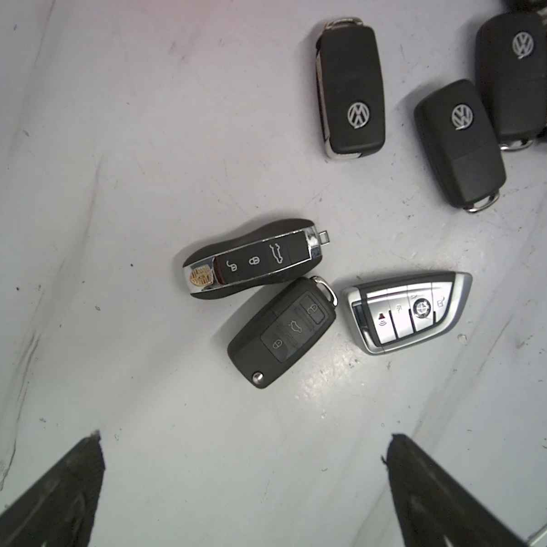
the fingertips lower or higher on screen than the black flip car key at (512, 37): lower
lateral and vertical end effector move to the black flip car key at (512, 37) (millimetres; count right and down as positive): 150, -121
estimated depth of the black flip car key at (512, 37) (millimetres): 167
